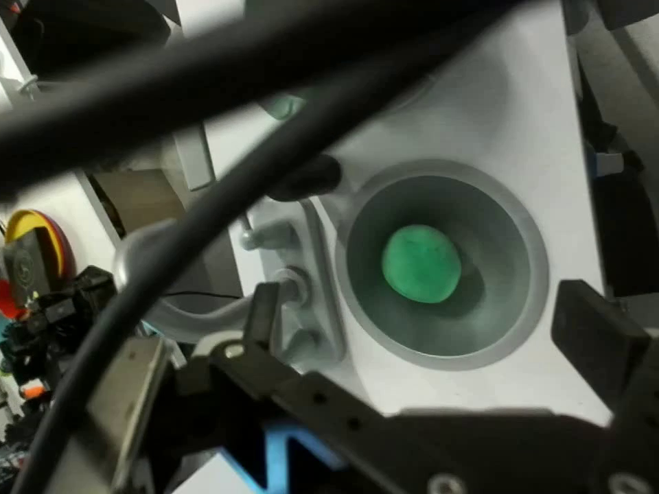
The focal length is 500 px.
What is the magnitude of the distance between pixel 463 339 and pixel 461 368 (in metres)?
0.02

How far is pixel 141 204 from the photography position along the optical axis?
5.325ft

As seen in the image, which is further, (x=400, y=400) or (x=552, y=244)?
(x=400, y=400)

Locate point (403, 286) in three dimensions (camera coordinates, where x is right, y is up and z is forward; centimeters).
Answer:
(5.9, -3.2, 40.6)

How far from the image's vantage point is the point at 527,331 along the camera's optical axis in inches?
14.25

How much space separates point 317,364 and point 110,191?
4.463 feet

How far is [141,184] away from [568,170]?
155.0 centimetres

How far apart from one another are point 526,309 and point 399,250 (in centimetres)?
10.4

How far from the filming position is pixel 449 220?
392 millimetres

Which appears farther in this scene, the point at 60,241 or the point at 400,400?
the point at 60,241

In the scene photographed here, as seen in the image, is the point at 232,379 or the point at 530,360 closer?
the point at 232,379

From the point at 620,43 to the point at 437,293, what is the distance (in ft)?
3.18

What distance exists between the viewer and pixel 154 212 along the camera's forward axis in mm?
1629

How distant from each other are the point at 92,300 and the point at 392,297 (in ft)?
2.12

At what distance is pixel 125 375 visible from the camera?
0.11 metres

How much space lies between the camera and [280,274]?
0.44 m

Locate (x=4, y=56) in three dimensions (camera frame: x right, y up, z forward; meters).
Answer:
(-0.671, 0.394, 1.041)

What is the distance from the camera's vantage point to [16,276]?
3.505 feet

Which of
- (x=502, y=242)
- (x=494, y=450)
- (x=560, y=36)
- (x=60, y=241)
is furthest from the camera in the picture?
(x=60, y=241)

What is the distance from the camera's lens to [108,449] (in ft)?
0.29

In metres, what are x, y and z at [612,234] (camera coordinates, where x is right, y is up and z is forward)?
(0.389, 0.017, 0.693)

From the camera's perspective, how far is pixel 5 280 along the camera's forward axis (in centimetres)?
113.2

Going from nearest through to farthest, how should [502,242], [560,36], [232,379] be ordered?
[232,379] < [560,36] < [502,242]
